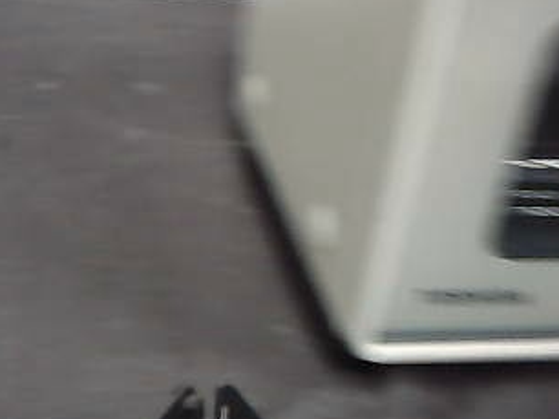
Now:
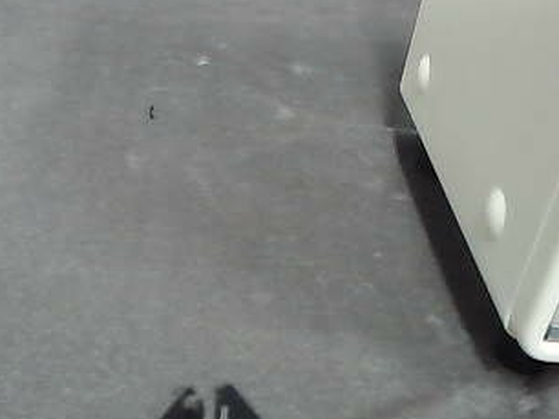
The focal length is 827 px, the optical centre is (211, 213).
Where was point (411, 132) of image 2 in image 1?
[253, 146]
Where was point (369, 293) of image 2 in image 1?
[222, 309]
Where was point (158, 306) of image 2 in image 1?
[18, 343]
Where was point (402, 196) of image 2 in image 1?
[248, 210]
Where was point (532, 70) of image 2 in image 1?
[345, 99]
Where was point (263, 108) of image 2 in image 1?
[113, 132]
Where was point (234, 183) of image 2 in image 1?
[88, 211]
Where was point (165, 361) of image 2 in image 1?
[28, 398]
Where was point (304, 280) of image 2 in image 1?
[159, 302]
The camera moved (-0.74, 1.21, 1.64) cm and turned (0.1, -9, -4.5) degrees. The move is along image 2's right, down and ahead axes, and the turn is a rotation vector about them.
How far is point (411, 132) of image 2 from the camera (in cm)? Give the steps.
Same point in image 1: (253, 146)
Lens distortion: small
Without the rotation = (253, 146) rotated by (-0.1, 9, 4.5) degrees = (390, 155)
Shift in y = 155 - 132 = 23 px
Pixels from centre = 155 - 213 = -58 px
Depth = (focal length * move down - pixels from centre * move ahead) / shift = (827 * 1.21 - (-58) * 1.64) / 23 = (1000.67 - (-95.12)) / 23 = 1095.79 / 23 = 47.6 cm
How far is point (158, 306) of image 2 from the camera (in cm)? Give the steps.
Same point in image 1: (18, 343)
Lens distortion: small
Without the rotation = (18, 343) rotated by (-0.1, 9, 4.5) degrees = (142, 331)
Shift in y = 331 - 306 = 25 px
Pixels from centre = 331 - 213 = 118 px
Depth = (focal length * move down - pixels from centre * move ahead) / shift = (827 * 1.21 - 118 * 1.64) / 25 = (1000.67 - 193.52) / 25 = 807.15 / 25 = 32.3 cm
